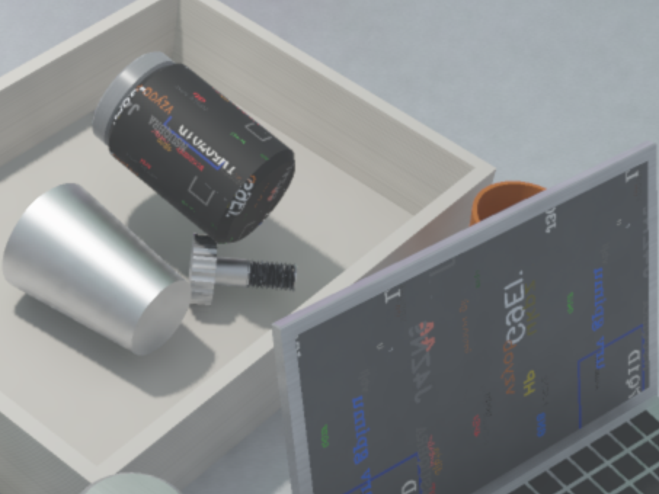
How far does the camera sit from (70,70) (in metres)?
1.230

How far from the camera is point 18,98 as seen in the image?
3.922 feet

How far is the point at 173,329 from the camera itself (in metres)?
1.105

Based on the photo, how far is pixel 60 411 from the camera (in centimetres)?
106.6

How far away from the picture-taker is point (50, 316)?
112.4 cm

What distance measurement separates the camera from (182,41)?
4.328ft

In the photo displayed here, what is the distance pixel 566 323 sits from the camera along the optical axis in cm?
105.5

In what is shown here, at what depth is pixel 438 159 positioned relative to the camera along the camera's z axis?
1.206 m
